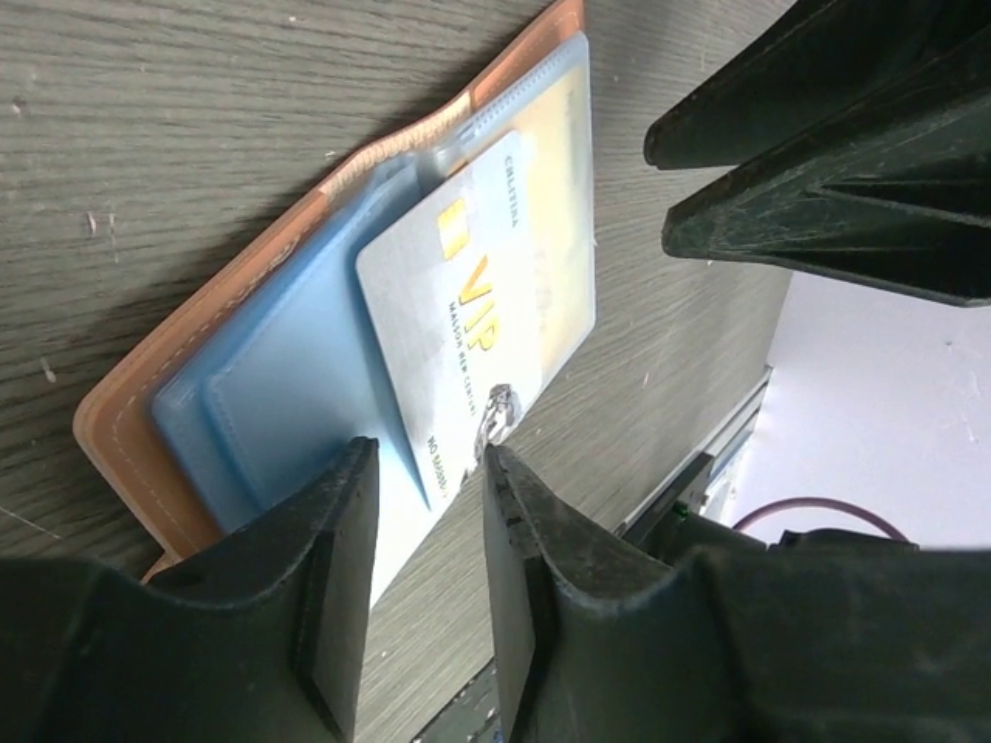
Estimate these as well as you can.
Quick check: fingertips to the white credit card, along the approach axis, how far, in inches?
About 1 inch.

